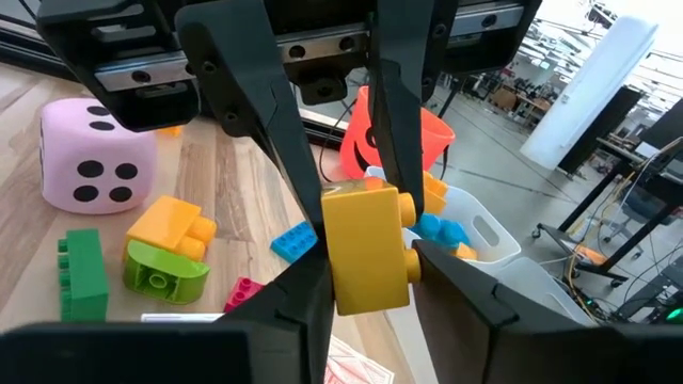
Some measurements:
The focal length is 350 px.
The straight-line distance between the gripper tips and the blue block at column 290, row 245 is 272 mm.
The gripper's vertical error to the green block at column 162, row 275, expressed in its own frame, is 95 mm down.
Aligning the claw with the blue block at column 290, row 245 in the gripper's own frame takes 66 mm left and 127 mm down.
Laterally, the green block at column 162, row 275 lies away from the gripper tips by 147 mm left.
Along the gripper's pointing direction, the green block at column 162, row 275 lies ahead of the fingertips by 127 mm.
